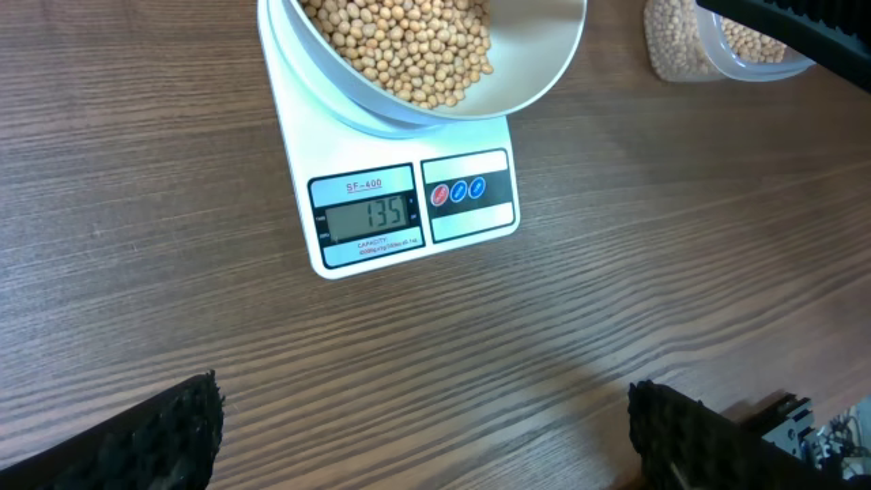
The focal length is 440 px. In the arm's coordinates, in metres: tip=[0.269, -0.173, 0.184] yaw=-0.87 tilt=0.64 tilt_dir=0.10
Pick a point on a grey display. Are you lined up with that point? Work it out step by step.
Grey display: pixel (364, 218)
Where the gripper would land, going straight down: (313, 314)
Error right in the picture ≈ 0.026 m
Error up in the picture ≈ 0.060 m
Picture right, in the arm's axes = (cos(yaw), sin(yaw)) = (cos(-0.87), sin(-0.87)) = (0.645, -0.764)
Picture up, in the arm's axes = (-sin(yaw), cos(yaw)) = (0.764, 0.645)
Move = error right × picture right + error up × picture up = 0.026 × (0.645, -0.764) + 0.060 × (0.764, 0.645) = (0.063, 0.019) m
Target = tip + move = (0.269, -0.173) + (0.063, 0.019) = (0.332, -0.154) m
Length of the move = √(0.063² + 0.019²) = 0.066 m
Lined up (within 0.02 m)? 0.066 ≥ 0.02, so no
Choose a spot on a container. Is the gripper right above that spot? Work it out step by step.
Container: pixel (694, 56)
Where the gripper would land, going straight down: (313, 314)
Error right in the picture ≈ 0.293 m
Error up in the picture ≈ 0.206 m
Picture right, in the arm's axes = (cos(yaw), sin(yaw)) = (cos(-0.87), sin(-0.87)) = (0.645, -0.764)
Picture up, in the arm's axes = (-sin(yaw), cos(yaw)) = (0.764, 0.645)
Move = error right × picture right + error up × picture up = 0.293 × (0.645, -0.764) + 0.206 × (0.764, 0.645) = (0.346, -0.091) m
Target = tip + move = (0.269, -0.173) + (0.346, -0.091) = (0.615, -0.264) m
Length of the move = √(0.346² + (-0.091)²) = 0.358 m
Lined up (within 0.02 m)? 0.358 ≥ 0.02, so no
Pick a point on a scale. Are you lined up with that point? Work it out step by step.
Scale: pixel (406, 185)
Where the gripper would land, going straight down: (313, 314)
Error right in the picture ≈ 0.053 m
Error up in the picture ≈ 0.083 m
Picture right, in the arm's axes = (cos(yaw), sin(yaw)) = (cos(-0.87), sin(-0.87)) = (0.645, -0.764)
Picture up, in the arm's axes = (-sin(yaw), cos(yaw)) = (0.764, 0.645)
Move = error right × picture right + error up × picture up = 0.053 × (0.645, -0.764) + 0.083 × (0.764, 0.645) = (0.098, 0.013) m
Target = tip + move = (0.269, -0.173) + (0.098, 0.013) = (0.367, -0.160) m
Length of the move = √(0.098² + 0.013²) = 0.099 m
Lined up (within 0.02 m)? 0.099 ≥ 0.02, so no
